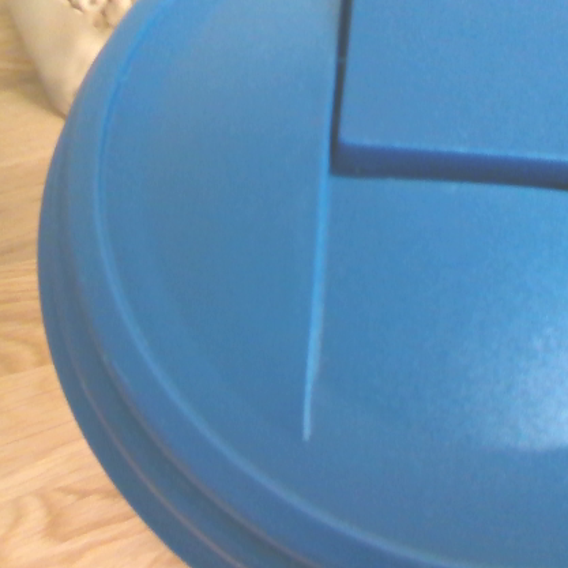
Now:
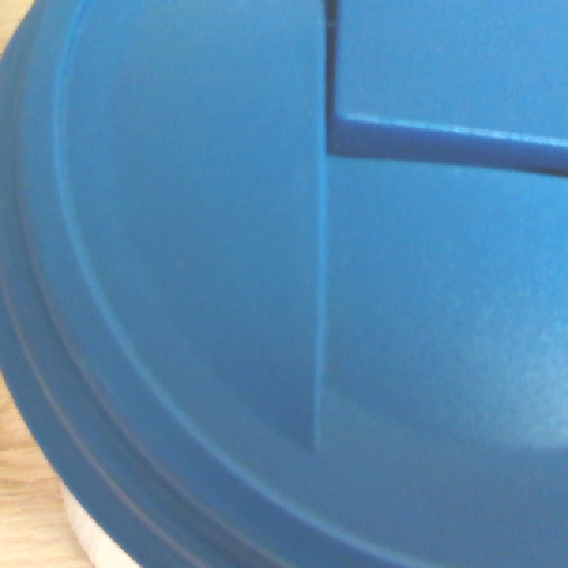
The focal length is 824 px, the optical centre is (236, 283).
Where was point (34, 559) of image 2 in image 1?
out of view
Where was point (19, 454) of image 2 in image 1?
out of view
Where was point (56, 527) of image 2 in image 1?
out of view
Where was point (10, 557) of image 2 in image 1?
out of view
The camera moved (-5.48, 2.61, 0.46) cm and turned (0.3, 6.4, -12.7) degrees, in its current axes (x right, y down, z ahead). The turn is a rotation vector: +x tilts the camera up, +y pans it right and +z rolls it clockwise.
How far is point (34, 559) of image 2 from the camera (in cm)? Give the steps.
Same point in image 1: out of view, so can't triangulate
Estimated depth ≈ 26.9 cm
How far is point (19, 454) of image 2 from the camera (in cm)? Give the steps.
Same point in image 1: out of view, so can't triangulate
Estimated depth ≈ 28.0 cm
